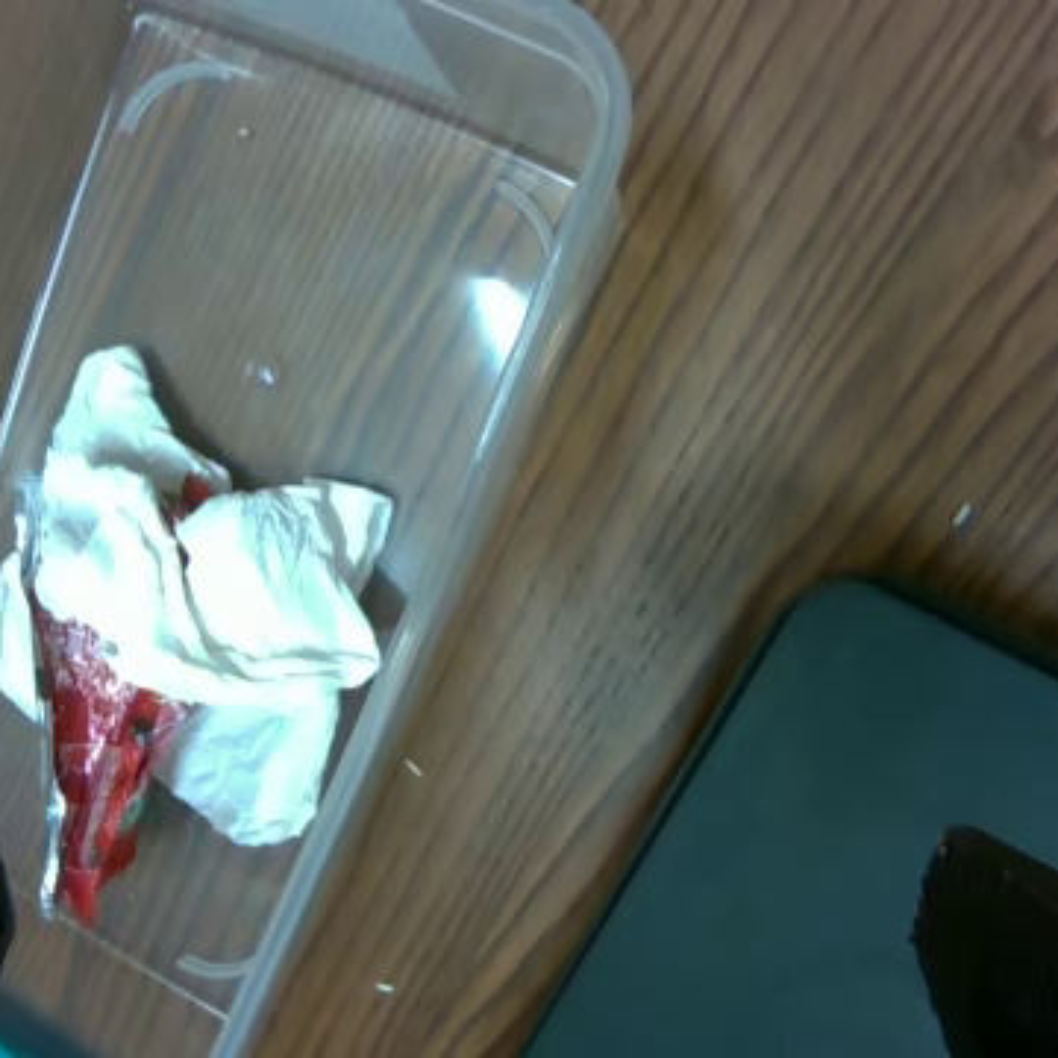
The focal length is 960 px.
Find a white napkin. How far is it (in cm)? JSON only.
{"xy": [236, 627], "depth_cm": 26.0}
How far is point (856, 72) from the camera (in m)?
0.233
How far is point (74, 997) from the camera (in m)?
0.339
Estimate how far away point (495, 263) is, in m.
0.264
